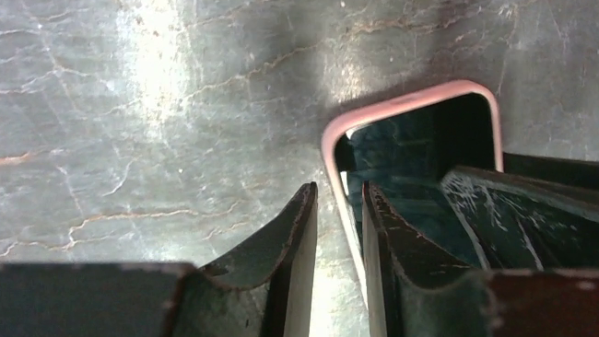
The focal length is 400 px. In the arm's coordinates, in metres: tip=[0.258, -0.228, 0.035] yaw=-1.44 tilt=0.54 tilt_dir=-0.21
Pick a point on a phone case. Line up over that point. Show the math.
Phone case: at (409, 98)
Spot straight below the gripper: (328, 166)
Offset right in the image ~ 0.035 m
Offset up in the image ~ 0.029 m
Image right, in the arm's axes = (cos(yaw), sin(yaw)) = (cos(-1.44), sin(-1.44)) = (0.130, -0.991)
Image up, in the arm's axes = (-sin(yaw), cos(yaw)) = (0.991, 0.130)
Move = offset right * image right + offset up * image up = 0.035 * (0.130, -0.991) + 0.029 * (0.991, 0.130) = (0.033, -0.031) m
Goal = tip + move = (0.258, -0.228) + (0.033, -0.031) = (0.291, -0.259) m
Distance to move = sqrt(0.033**2 + (-0.031)**2) = 0.045 m
Lined up already (within 0.02 m)? 0.045 >= 0.02, so no
